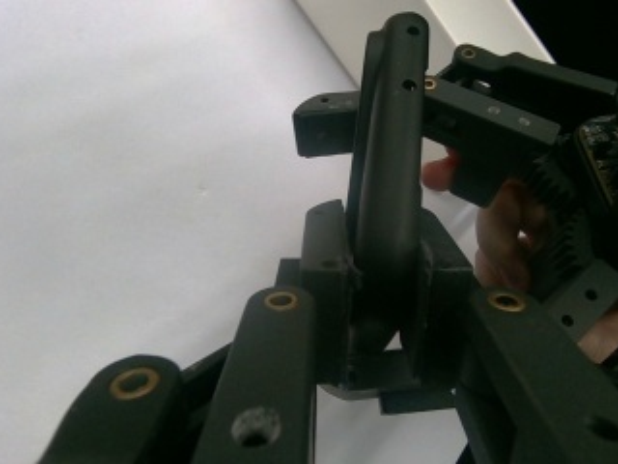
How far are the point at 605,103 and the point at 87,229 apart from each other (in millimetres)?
237

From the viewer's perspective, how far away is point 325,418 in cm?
25.3

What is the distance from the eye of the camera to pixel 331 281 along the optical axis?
0.257 ft

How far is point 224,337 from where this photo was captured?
24.1 cm

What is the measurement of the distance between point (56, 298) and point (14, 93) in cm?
11.4

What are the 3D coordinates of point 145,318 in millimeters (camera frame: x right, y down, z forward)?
(-87, 46, 226)

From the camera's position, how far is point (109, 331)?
0.22 m

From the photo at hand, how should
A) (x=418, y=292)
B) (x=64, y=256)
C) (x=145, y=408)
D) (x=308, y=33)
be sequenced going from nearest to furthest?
1. (x=145, y=408)
2. (x=418, y=292)
3. (x=64, y=256)
4. (x=308, y=33)

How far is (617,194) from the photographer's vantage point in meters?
0.12

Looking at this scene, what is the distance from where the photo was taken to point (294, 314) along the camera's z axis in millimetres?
70

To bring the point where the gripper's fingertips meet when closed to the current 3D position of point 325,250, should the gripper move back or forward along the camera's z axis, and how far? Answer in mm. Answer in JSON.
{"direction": "back", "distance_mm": 25}

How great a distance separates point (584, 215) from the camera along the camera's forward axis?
0.12m

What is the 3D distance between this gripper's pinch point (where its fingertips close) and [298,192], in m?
0.18

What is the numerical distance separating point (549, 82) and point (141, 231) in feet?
0.68

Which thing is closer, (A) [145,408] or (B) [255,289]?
(A) [145,408]

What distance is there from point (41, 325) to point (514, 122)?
0.22m

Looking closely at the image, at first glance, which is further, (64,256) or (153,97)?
(153,97)

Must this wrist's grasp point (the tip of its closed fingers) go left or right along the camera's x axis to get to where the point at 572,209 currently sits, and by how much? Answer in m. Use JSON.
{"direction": "right", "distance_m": 0.067}

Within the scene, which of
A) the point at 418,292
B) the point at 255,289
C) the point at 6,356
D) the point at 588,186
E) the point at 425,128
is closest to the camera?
the point at 418,292

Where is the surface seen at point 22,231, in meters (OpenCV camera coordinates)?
(-0.143, -0.001, 0.213)

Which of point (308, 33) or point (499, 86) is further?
point (308, 33)

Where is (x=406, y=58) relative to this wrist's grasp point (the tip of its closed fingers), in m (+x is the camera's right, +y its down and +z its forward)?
(0.011, -0.046, -0.006)

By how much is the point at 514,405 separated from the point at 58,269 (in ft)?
0.73

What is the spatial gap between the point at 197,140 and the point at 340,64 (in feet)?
0.48

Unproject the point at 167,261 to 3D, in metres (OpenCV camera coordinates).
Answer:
(-0.080, 0.017, 0.239)

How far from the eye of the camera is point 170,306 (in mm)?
233

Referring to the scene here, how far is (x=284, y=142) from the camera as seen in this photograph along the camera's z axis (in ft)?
0.98
